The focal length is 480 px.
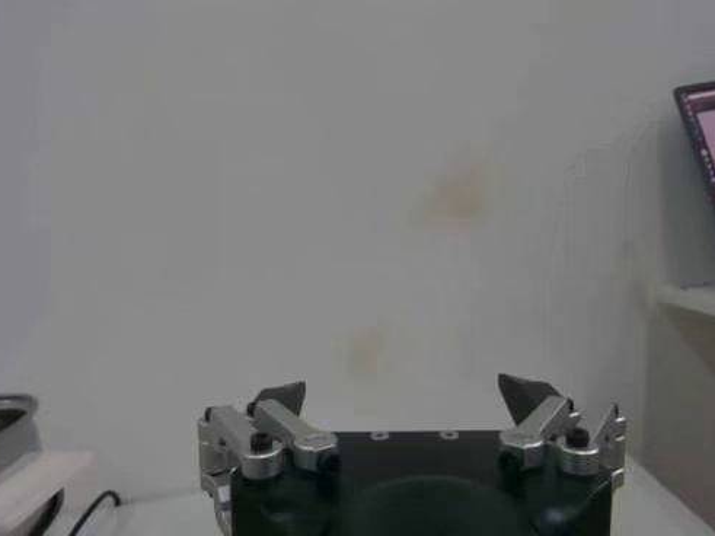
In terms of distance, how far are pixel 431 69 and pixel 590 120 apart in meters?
0.212

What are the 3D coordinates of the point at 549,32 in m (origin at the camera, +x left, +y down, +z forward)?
(-0.239, -0.291, 0.584)

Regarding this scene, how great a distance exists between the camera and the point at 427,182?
60.3 centimetres

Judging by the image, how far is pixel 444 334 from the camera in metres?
0.621

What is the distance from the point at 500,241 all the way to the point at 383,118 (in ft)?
0.698

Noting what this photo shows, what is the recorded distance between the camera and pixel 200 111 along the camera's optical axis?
1.952ft

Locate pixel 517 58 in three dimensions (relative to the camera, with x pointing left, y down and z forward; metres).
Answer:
(-0.199, -0.259, 0.588)

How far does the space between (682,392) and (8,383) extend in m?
0.892

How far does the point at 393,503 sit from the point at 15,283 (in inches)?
25.99

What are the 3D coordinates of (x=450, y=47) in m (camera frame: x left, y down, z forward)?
(-0.115, -0.270, 0.586)

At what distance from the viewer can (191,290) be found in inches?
24.31

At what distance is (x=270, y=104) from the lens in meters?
0.594

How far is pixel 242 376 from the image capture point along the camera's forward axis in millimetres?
628

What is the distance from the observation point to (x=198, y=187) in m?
0.604

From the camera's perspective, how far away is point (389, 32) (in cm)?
58.4

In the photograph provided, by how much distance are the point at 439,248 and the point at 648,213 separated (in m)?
0.279

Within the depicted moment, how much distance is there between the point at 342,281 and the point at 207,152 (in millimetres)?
230

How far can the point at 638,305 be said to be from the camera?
24.20 inches
